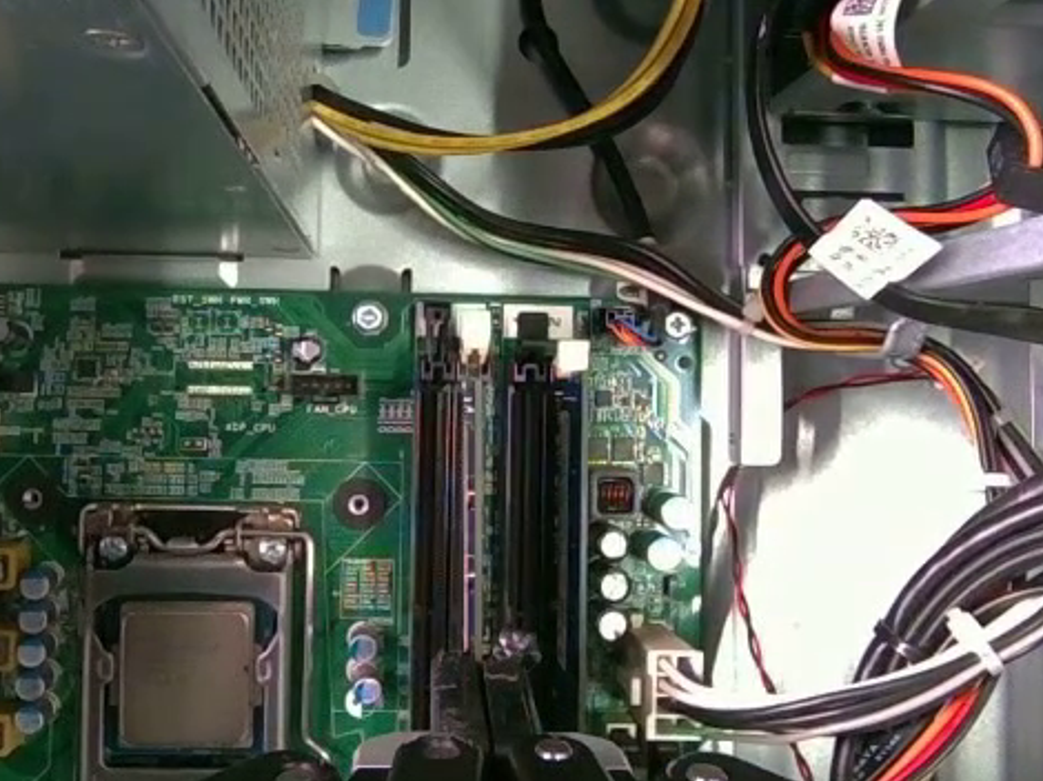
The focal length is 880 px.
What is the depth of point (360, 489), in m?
0.20
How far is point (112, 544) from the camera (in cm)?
20.0
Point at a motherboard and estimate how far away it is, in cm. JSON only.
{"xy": [69, 549], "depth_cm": 20.1}
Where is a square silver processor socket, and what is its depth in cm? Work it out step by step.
Pixel: (185, 653)
Edges: (187, 602), (187, 748)
Apparent span = 748 - 602 = 146 px
Physical span ~ 3.2 cm
Depth = focal length * physical span / apparent span = 880 * 3.2 / 146 = 19.3 cm
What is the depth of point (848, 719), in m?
0.16
